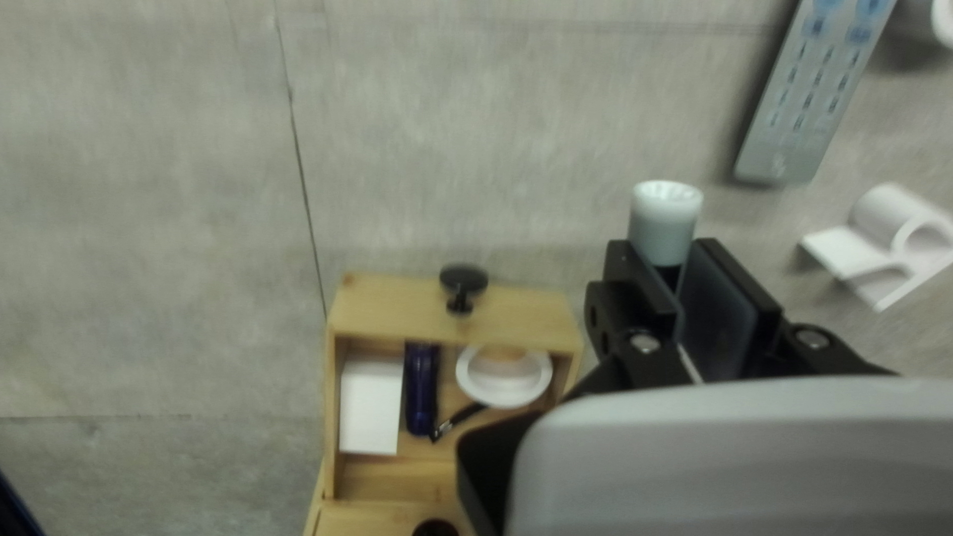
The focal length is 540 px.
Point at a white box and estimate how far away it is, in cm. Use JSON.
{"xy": [371, 405], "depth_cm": 38.2}
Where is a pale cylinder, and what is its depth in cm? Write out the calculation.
Pixel: (666, 221)
Edge pixels: (630, 215), (693, 230)
Size in the image = sqrt((693 - 630)^2 + (230 - 215)^2) = 65 px
Physical size: about 1.8 cm
Distance = focal length * physical size / size in the image = 540 * 1.8 / 65 = 15.0 cm
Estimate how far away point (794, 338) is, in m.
0.12
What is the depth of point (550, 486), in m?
0.07
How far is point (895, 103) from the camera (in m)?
0.31
